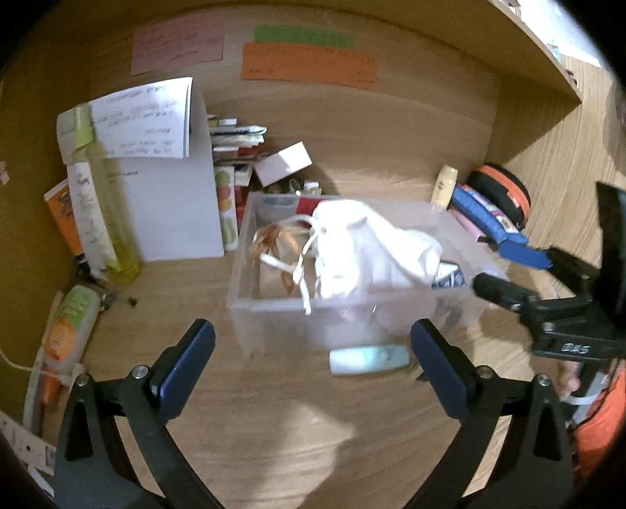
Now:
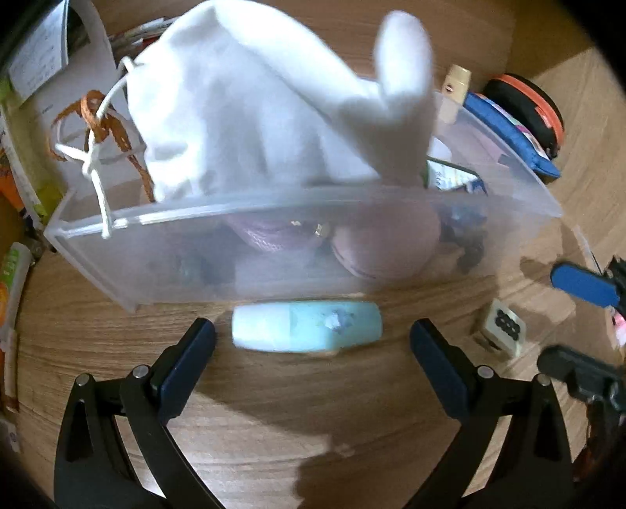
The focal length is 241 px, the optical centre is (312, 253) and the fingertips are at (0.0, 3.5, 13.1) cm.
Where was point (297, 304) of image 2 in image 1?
[363, 348]
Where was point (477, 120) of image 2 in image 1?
[461, 218]
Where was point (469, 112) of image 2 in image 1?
[455, 211]
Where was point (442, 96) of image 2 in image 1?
[436, 208]
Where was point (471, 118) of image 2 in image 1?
[456, 218]
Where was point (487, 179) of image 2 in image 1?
[464, 268]
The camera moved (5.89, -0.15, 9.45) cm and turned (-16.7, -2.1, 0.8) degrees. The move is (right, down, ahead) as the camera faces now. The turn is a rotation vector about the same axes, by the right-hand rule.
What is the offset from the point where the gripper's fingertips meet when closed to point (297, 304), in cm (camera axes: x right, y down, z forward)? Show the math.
Match in image 1: (363, 348)
Lens distortion: too large to triangulate
Depth by eye ≈ 11.1 cm
Right of the camera = (x - centre x) * depth / focal length = (297 - 312) * 11.1 / 241 = -0.7 cm
Down from the camera = (y - centre y) * depth / focal length = (304 - 253) * 11.1 / 241 = 2.3 cm
From the fingertips = (right, down, depth) - fingertips = (-0.7, 2.3, 11.1) - (0.0, 3.5, 13.1) = (-0.7, -1.2, -2.0) cm
If I closed now, would that point be between the fingertips? maybe
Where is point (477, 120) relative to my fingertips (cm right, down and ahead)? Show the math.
Match in image 1: (461, 218)
Lens distortion: too large to triangulate
Depth by eye ≈ 13.7 cm
Right of the camera ≈ 13.2 cm
Down from the camera ≈ -10.6 cm
From the fingertips = (right, down, depth) - fingertips = (13.2, -10.6, 13.7) - (0.0, 3.5, 13.1) = (13.2, -14.1, 0.6) cm
If I closed now, would that point be between the fingertips? no
